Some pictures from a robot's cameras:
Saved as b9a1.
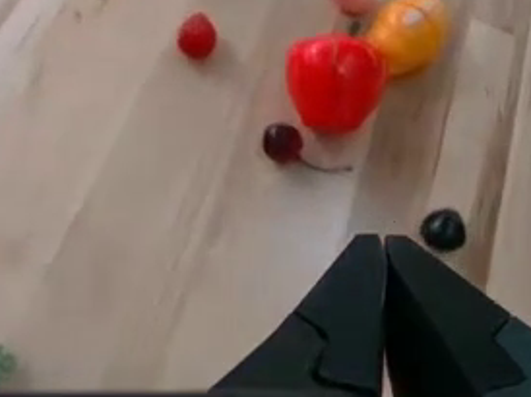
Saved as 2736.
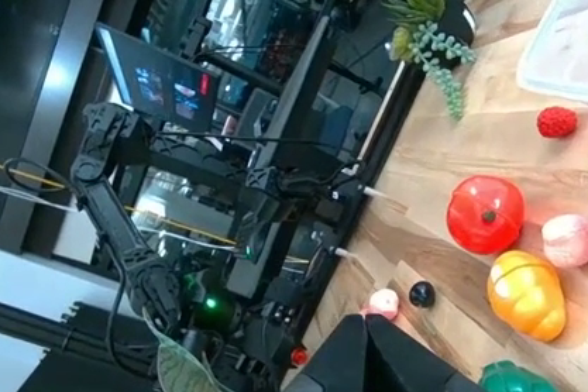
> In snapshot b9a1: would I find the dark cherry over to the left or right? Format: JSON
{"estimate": "right"}
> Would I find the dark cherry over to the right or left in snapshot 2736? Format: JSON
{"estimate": "right"}
